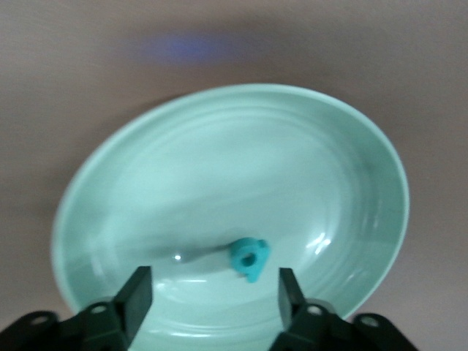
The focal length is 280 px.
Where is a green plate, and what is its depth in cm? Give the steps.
Pixel: (351, 146)
Edge pixels: (55, 217), (407, 217)
Size in pixels = 407 − 55 = 352 px
Actual size ≈ 18.7 cm
Depth = focal length × actual size ÷ size in pixels = 280 × 18.7 ÷ 352 = 14.9 cm
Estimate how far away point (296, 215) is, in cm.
17.8
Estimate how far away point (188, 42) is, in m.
0.129
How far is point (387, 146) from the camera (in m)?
0.142
